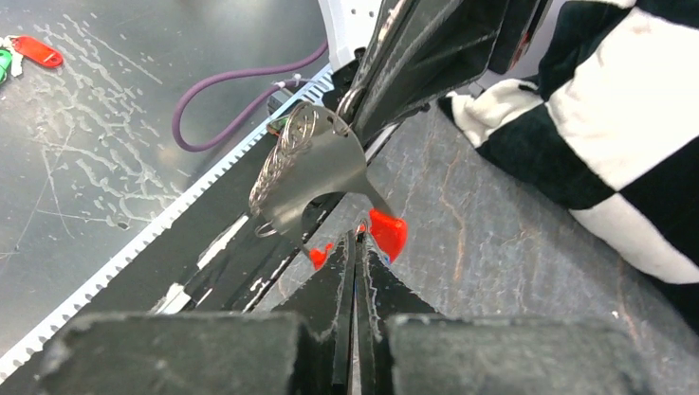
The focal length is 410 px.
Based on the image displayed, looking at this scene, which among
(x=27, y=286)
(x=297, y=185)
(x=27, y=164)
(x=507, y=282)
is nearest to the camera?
(x=297, y=185)

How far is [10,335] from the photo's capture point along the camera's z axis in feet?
1.110

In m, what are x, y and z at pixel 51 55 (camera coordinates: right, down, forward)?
(-0.321, -0.153, 0.446)

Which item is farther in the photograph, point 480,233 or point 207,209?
point 480,233

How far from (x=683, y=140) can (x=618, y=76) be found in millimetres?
92

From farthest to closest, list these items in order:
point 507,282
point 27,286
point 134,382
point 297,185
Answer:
point 507,282
point 27,286
point 297,185
point 134,382

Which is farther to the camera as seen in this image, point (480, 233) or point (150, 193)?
point (480, 233)

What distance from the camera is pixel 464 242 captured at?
50.9 centimetres

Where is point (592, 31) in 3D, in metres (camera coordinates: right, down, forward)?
(0.275, -0.188, 0.452)

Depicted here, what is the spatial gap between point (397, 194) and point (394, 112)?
12.95 inches

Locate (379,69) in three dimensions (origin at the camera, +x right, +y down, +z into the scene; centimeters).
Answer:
(1.3, -5.2, 16.6)

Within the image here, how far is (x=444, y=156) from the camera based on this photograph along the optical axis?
0.558 metres

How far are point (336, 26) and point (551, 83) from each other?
0.280 m

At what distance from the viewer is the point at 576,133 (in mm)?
461

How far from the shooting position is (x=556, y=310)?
1.660 feet

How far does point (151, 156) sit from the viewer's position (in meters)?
0.435

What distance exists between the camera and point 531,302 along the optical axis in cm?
50.1

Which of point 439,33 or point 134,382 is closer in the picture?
point 134,382

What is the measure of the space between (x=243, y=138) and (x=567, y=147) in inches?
14.86

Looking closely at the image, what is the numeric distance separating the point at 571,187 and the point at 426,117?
0.210m

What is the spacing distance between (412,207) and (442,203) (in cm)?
4.6

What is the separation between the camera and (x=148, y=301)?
37.6 cm

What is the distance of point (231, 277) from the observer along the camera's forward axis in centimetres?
40.9
